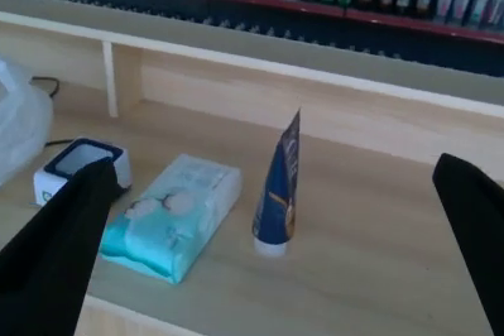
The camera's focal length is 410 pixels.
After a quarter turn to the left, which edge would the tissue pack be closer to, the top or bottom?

bottom

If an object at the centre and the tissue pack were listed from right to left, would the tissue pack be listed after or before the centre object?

after

